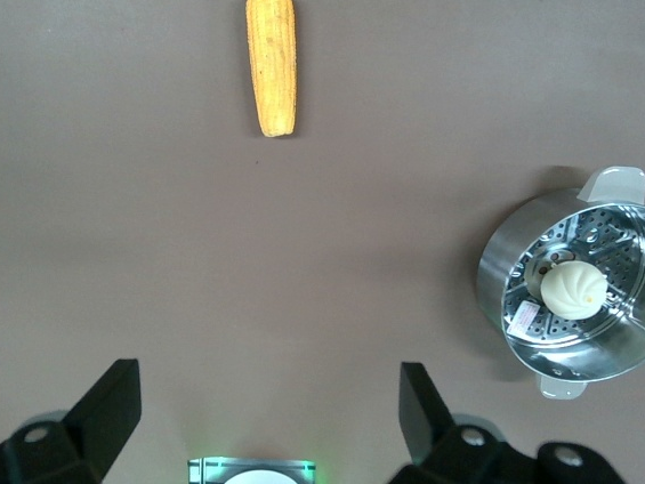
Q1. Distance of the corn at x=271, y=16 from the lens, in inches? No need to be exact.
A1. Approximately 18 in.

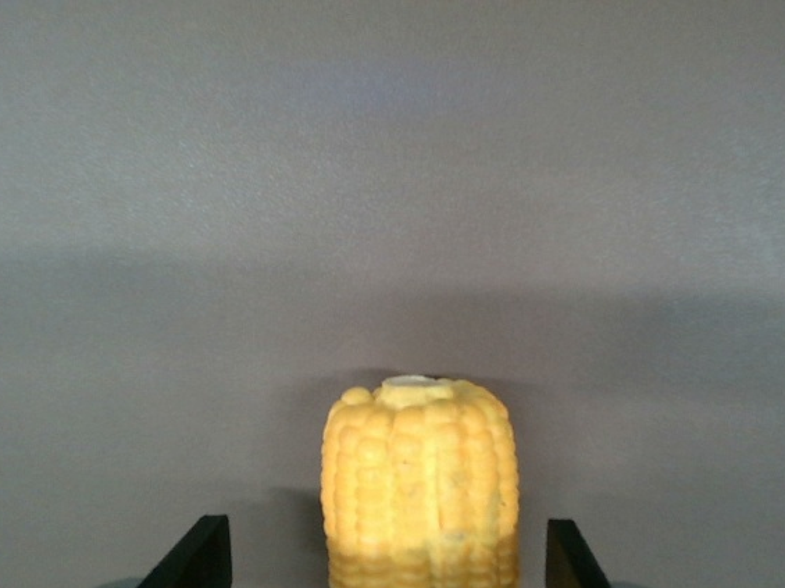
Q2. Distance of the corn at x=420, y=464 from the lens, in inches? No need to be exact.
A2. Approximately 5 in.

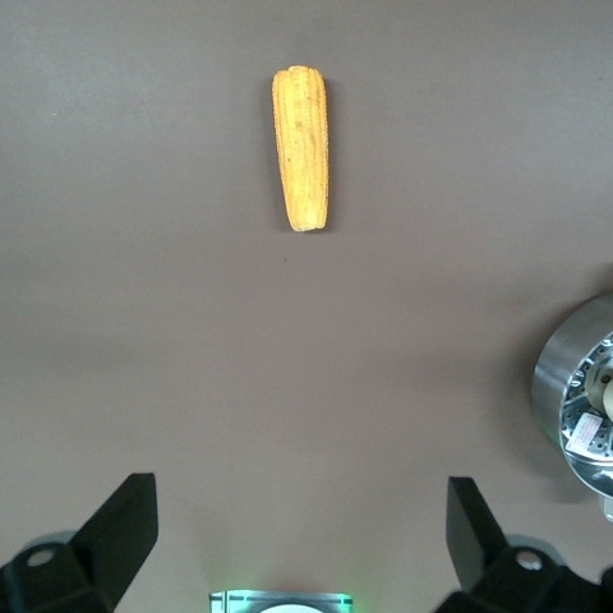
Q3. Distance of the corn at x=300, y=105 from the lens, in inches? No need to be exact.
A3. Approximately 18 in.

